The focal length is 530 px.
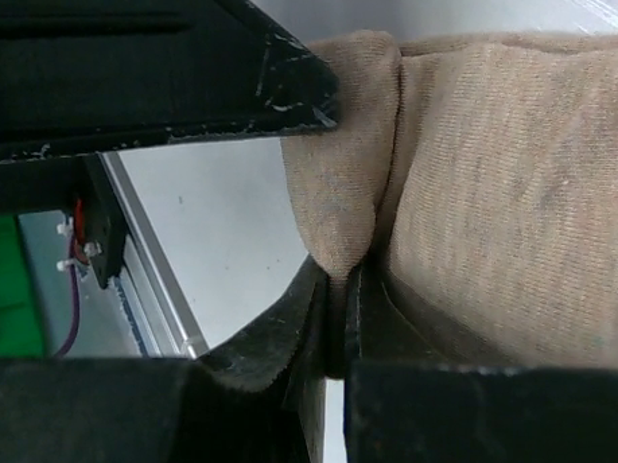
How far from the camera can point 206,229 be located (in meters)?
0.252

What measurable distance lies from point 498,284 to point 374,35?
6.3cm

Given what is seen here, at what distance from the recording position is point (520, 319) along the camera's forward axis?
0.342 ft

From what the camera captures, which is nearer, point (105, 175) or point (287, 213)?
point (287, 213)

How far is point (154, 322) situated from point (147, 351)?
0.099ft

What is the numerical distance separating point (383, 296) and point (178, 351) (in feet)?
0.719

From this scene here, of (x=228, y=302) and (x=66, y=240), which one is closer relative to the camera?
(x=228, y=302)

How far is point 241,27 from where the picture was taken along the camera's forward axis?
106 millimetres

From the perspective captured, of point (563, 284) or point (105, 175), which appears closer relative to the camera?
point (563, 284)

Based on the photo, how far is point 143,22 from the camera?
103 mm

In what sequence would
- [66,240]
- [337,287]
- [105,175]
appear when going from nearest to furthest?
[337,287] → [105,175] → [66,240]

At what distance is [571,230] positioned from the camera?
0.306 ft

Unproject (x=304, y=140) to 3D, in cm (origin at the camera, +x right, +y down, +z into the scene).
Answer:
(-0.1, -2.2, 13.0)

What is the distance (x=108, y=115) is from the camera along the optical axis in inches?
4.27

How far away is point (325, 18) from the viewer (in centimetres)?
15.4

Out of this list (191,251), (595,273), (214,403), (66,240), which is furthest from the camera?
(66,240)

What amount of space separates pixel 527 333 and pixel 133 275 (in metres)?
0.295

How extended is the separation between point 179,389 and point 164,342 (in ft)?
0.990

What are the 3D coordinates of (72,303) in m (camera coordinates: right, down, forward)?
(-0.225, 0.068, 0.534)

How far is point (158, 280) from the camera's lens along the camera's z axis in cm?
31.7

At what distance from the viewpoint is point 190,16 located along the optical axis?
0.104 meters

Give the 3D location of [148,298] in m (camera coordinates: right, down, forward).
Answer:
(-0.097, 0.040, 0.337)

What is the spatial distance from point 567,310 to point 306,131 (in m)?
0.066
